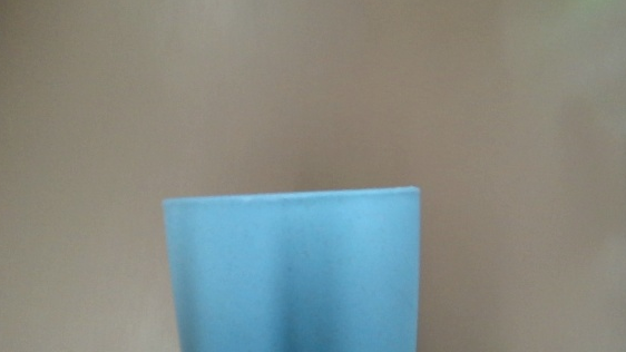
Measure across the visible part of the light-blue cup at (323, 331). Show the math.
Physical size: about 6.6 cm
Edges: (178, 331), (416, 331)
Size in the image = 416 - 178 = 238 px
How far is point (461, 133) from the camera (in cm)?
53.2
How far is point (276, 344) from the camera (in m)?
0.106
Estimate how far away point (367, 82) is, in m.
0.522
